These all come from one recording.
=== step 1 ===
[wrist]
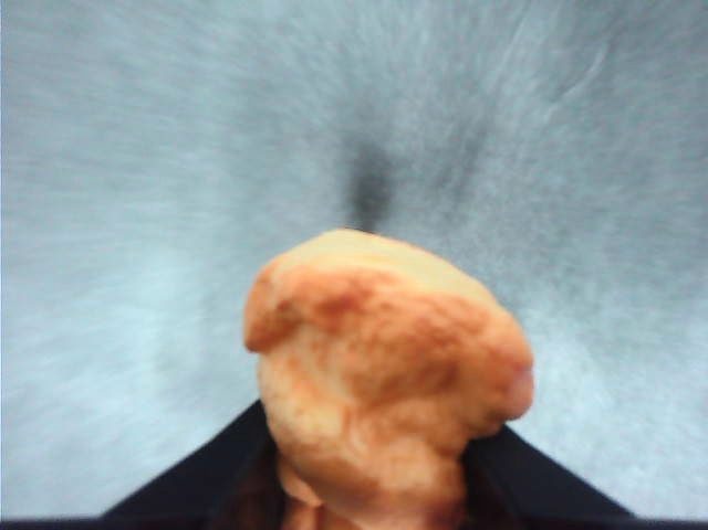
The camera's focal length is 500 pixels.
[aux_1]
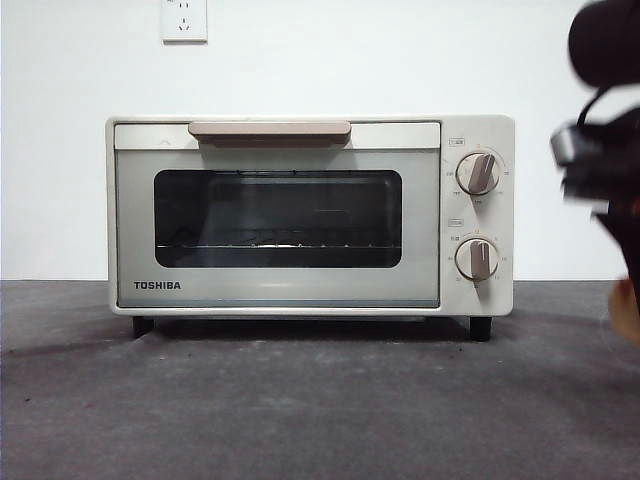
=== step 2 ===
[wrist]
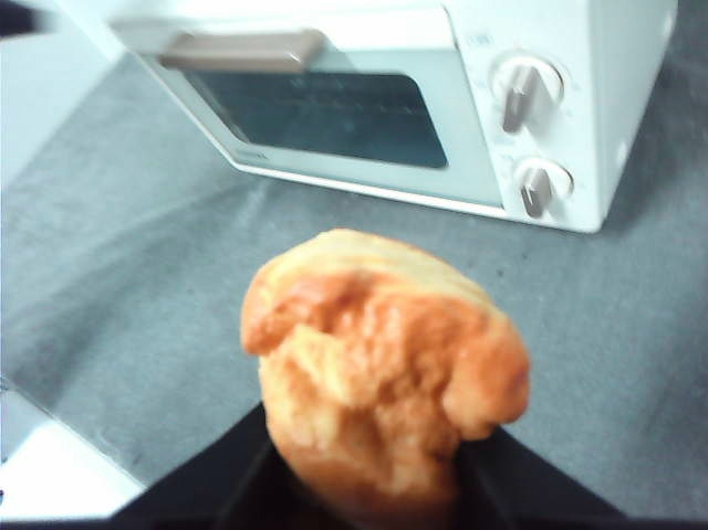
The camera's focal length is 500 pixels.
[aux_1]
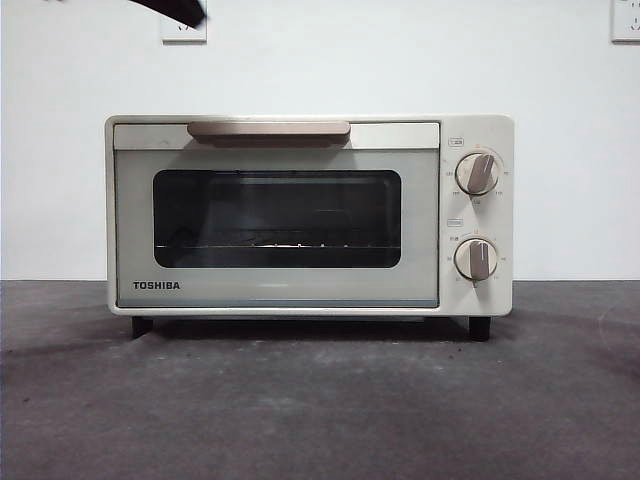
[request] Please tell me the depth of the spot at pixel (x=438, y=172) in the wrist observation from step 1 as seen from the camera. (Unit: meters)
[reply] approximately 0.15m
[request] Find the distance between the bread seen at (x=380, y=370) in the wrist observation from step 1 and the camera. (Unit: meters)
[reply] approximately 0.08m
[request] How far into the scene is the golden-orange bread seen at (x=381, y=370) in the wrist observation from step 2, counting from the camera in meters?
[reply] approximately 0.08m
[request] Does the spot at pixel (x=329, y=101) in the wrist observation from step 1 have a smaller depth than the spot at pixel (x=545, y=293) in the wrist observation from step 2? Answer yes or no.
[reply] yes
